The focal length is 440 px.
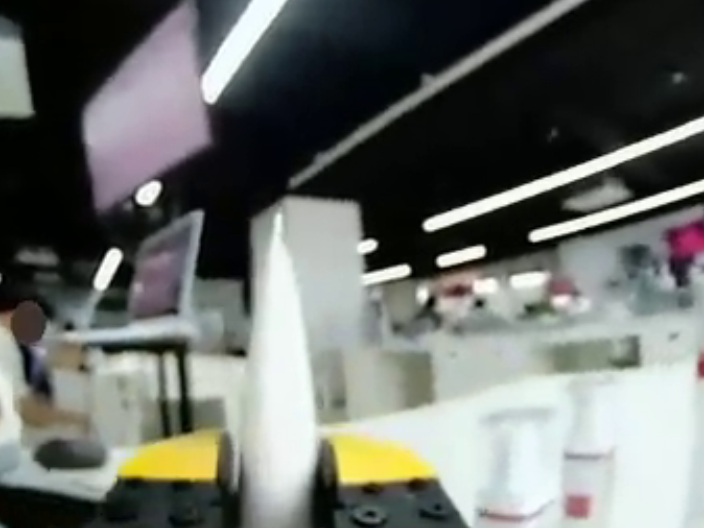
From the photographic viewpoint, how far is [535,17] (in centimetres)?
229.9

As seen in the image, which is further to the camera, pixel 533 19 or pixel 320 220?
pixel 320 220

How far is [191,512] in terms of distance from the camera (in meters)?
0.07

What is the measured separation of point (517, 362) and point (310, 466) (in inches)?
109.49

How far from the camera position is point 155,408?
167.3 centimetres

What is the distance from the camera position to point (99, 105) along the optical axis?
3.496 ft

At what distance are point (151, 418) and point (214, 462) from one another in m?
1.86

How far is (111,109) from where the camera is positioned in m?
1.02

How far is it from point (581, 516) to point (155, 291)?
0.95 m

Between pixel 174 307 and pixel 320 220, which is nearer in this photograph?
pixel 174 307

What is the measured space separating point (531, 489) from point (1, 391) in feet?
0.85

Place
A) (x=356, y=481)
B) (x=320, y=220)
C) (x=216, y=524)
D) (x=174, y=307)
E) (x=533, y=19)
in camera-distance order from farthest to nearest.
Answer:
(x=320, y=220) > (x=533, y=19) > (x=174, y=307) > (x=356, y=481) > (x=216, y=524)

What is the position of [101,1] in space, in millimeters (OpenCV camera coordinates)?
(-1429, -1573, 1982)

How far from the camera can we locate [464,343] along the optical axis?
297.0 cm

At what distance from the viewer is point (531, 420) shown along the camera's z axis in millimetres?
167

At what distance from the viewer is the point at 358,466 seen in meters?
0.10

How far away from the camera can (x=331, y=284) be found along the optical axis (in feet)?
14.75

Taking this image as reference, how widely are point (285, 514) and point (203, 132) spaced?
2.657 feet

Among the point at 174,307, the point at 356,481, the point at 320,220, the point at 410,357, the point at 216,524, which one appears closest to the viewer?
the point at 216,524

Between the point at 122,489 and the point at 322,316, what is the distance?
431.1cm

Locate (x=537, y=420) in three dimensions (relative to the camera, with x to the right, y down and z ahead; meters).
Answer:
(0.080, 0.065, 0.167)

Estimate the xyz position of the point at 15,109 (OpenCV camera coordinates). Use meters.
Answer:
(-2.320, -1.086, 2.316)

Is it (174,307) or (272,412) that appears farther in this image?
(174,307)
